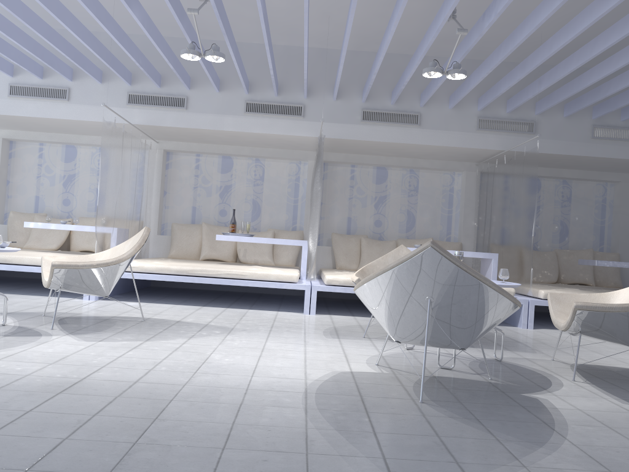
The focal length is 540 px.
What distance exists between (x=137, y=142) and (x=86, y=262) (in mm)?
3223

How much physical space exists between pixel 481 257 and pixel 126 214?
13.6 feet

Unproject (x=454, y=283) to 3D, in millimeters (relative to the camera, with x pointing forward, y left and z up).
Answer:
(2603, -668, -225)

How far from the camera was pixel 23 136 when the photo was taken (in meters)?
7.46

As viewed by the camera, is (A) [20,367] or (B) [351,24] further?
(B) [351,24]

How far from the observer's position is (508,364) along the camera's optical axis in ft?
11.8

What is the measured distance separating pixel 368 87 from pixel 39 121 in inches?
160

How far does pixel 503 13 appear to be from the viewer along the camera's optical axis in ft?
17.4

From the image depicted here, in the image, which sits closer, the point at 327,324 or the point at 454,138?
the point at 327,324

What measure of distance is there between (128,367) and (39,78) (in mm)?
5028

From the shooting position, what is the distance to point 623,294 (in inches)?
147

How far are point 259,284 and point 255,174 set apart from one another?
264 cm

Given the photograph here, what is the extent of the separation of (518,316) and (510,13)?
119 inches

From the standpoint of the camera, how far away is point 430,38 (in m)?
4.51

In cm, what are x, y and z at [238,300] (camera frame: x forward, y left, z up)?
(639, 90, -75)

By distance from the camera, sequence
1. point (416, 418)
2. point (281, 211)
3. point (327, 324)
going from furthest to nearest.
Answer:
point (281, 211)
point (327, 324)
point (416, 418)

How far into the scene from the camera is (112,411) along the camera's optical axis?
210cm

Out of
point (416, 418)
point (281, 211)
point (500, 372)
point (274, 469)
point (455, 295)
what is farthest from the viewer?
point (281, 211)

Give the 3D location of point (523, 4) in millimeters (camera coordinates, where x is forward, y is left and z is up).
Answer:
(5099, -1958, 2165)

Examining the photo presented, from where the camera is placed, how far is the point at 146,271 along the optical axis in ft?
18.0

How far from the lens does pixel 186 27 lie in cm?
470

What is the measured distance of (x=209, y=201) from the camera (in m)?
7.70

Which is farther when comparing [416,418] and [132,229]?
[132,229]
